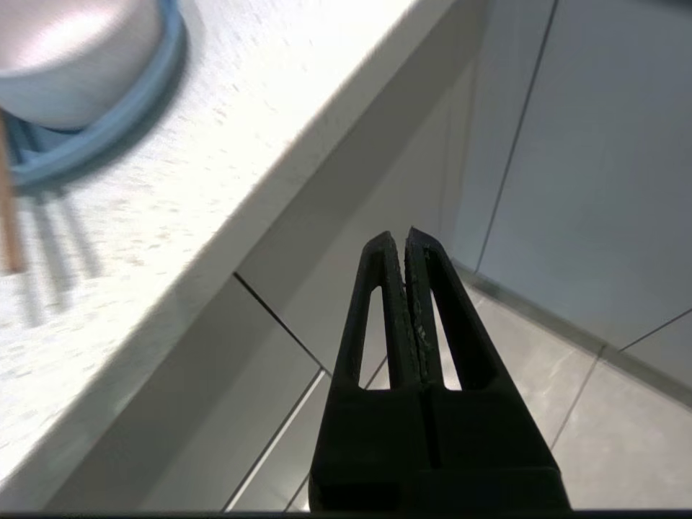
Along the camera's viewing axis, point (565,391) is 0.970 m out.
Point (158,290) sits 0.253 m from the camera.
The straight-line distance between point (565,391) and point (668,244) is 0.480 m.
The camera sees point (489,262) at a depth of 0.937 m.
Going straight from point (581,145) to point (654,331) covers 0.443 m.
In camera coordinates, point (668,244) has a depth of 0.596 m.
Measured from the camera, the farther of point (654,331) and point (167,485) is point (654,331).
